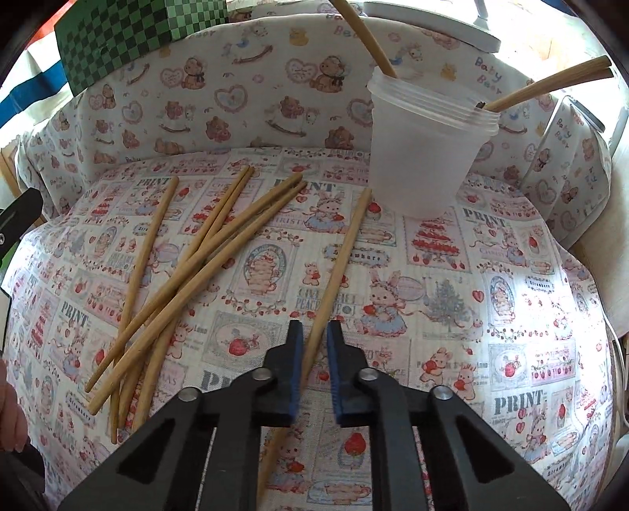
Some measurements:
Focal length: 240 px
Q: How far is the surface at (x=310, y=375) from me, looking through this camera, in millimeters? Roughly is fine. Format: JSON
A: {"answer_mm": 118}
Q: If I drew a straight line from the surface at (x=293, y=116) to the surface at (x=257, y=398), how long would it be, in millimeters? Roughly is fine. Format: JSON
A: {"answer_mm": 232}
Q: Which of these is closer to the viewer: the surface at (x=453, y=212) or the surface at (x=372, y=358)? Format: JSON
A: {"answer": "surface at (x=372, y=358)"}
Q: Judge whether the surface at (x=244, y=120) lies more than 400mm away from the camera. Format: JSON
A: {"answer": false}
